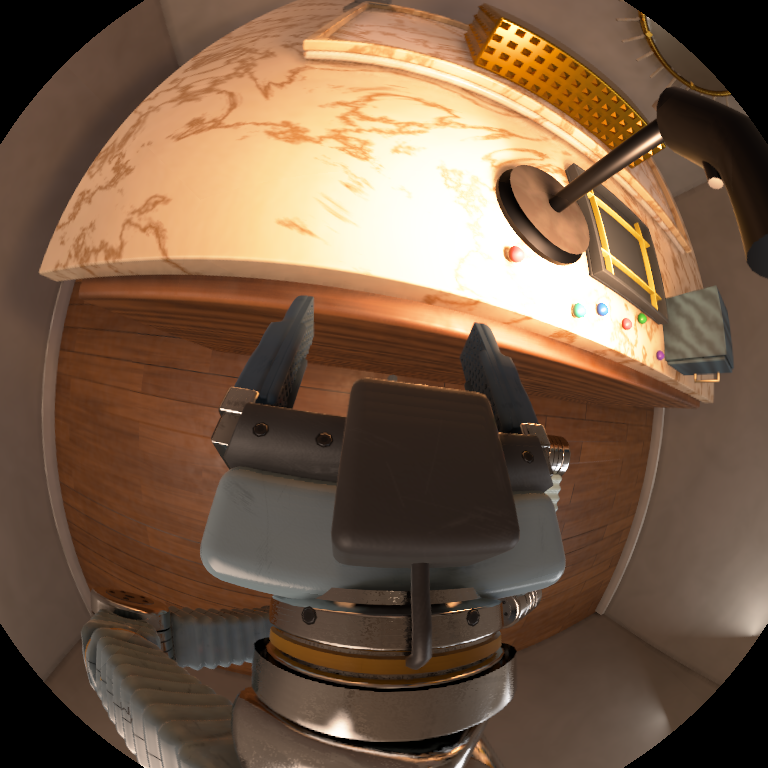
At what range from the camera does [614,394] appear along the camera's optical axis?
1.923 feet

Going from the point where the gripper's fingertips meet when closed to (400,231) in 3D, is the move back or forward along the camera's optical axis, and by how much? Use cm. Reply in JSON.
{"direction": "forward", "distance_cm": 9.3}

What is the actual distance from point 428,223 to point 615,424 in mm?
1794

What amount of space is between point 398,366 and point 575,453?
3.919ft

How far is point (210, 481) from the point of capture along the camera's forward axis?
0.855 m

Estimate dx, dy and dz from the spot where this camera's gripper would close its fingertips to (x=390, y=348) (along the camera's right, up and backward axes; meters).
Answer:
(0.006, 0.026, -0.291)

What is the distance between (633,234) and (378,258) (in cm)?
57.7

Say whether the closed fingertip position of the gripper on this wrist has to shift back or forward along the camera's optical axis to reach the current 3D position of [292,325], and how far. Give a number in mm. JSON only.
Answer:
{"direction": "back", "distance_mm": 36}

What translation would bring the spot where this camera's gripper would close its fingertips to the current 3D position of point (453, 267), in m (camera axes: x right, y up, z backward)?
(0.067, 0.088, -0.103)

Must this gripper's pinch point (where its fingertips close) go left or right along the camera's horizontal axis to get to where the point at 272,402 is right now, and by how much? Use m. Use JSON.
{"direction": "left", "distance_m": 0.044}

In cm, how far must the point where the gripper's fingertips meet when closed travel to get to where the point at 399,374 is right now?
73.5

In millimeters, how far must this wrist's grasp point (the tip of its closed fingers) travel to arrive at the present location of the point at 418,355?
329

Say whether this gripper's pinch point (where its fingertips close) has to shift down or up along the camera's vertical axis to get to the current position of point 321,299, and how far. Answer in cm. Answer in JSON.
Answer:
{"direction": "up", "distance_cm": 5.9}

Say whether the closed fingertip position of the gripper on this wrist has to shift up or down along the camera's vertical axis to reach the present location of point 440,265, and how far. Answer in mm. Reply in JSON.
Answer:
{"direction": "up", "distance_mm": 88}

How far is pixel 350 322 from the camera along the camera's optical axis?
0.310 m

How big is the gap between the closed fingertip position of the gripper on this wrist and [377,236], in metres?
0.144

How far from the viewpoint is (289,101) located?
8.84 inches

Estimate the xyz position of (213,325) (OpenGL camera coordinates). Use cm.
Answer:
(-28.7, 9.9, -39.0)

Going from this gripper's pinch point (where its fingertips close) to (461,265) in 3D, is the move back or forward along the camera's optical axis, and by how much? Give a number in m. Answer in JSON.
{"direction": "forward", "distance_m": 0.105}

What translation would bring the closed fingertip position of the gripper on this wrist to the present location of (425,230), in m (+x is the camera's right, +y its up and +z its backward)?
(0.039, 0.129, -0.098)
